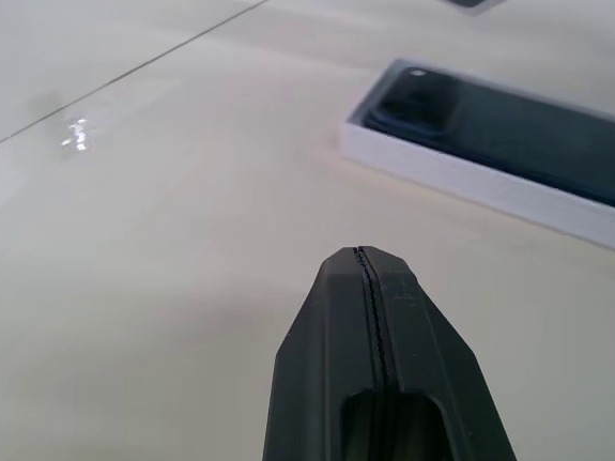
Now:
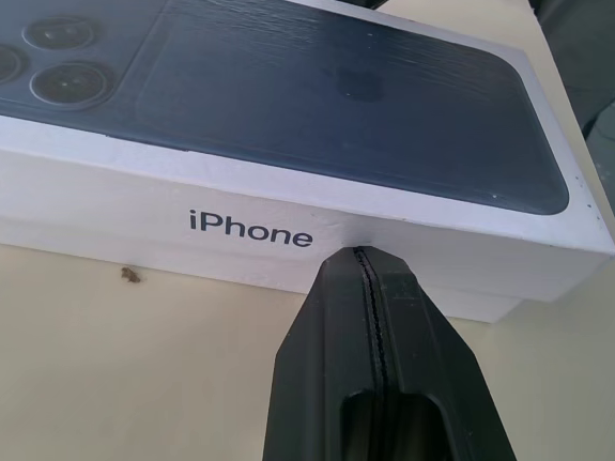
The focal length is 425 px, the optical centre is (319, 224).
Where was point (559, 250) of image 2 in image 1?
out of view
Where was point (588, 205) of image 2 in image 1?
out of view
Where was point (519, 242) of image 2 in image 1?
out of view
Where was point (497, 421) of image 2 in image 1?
on the gripper
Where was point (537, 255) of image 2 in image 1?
out of view
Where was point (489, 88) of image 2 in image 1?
out of view
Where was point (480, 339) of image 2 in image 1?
out of view
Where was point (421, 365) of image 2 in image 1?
on the gripper
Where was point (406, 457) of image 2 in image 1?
on the gripper
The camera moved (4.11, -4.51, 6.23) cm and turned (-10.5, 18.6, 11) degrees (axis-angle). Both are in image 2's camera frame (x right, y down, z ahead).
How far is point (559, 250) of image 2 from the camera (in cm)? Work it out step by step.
Match in image 1: out of view, so can't triangulate
Depth ≈ 9.7 cm
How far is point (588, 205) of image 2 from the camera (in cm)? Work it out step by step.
Match in image 1: out of view, so can't triangulate
Depth ≈ 10.6 cm
